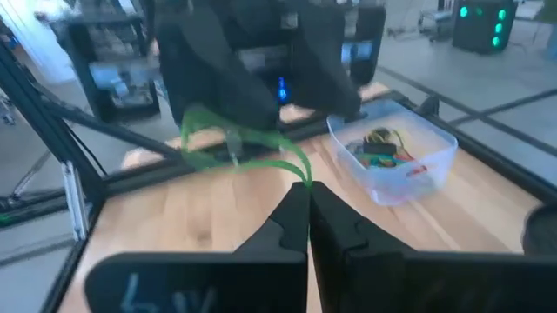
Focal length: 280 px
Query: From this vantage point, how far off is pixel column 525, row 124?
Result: roughly 1.83 meters
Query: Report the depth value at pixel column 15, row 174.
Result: roughly 2.63 meters
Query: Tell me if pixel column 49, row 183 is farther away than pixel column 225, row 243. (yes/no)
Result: yes
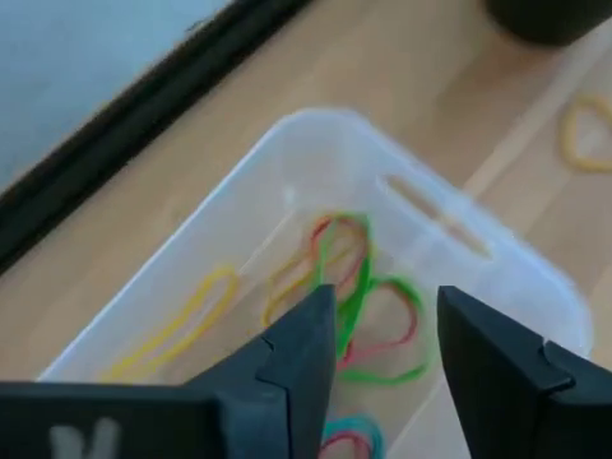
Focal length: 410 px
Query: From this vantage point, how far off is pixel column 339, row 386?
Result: roughly 0.21 meters
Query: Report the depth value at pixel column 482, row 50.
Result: roughly 0.25 meters
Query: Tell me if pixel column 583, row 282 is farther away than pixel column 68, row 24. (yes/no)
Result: no
